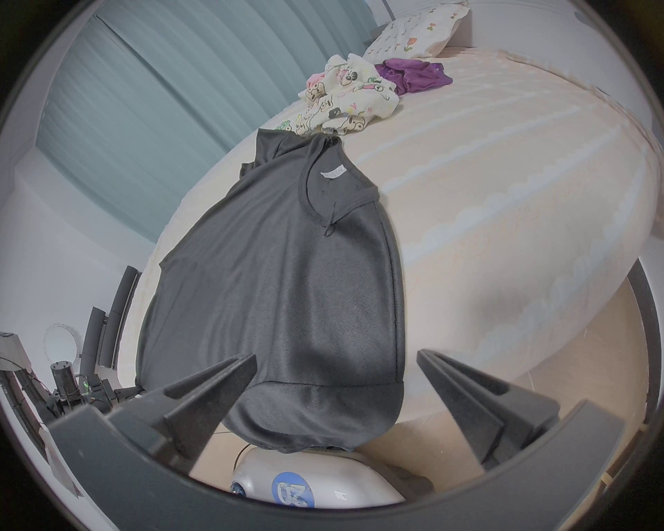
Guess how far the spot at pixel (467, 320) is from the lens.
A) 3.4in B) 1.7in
A) 3.4in
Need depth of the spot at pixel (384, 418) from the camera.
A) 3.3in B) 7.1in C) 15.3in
A) 3.3in
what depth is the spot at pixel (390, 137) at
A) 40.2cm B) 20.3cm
B) 20.3cm
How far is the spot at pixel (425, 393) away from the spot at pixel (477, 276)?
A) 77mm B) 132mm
A) 77mm
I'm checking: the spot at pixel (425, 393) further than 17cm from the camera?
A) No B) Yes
A) No
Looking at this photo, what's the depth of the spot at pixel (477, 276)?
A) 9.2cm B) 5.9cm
A) 9.2cm
